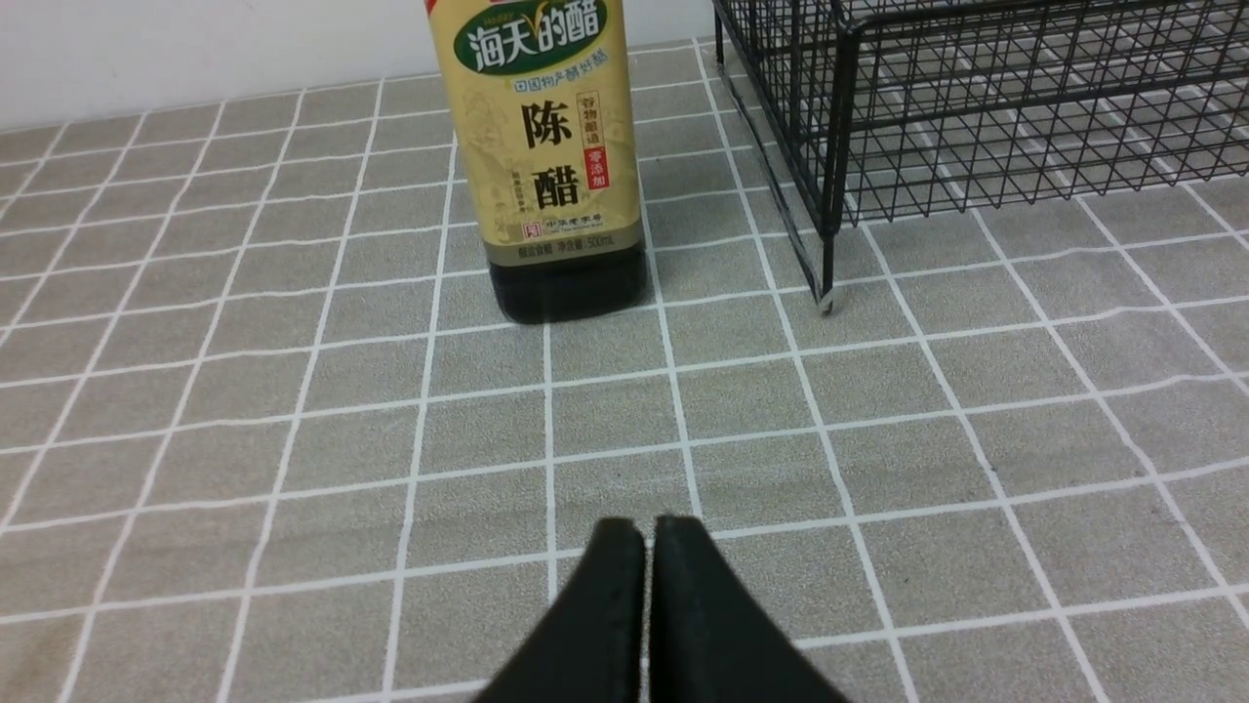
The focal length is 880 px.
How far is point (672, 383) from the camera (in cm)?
33.4
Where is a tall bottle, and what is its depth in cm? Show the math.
Pixel: (556, 147)
Opposite edges: (464, 164), (634, 147)
Span in the image = sqrt((634 - 464)^2 + (164 - 147)^2) = 171 px
Actual span ≈ 6.3 cm
Depth = focal length * actual span / span in the image = 880 * 6.3 / 171 = 32.4 cm
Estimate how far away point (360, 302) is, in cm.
38.5
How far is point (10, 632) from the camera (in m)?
0.275
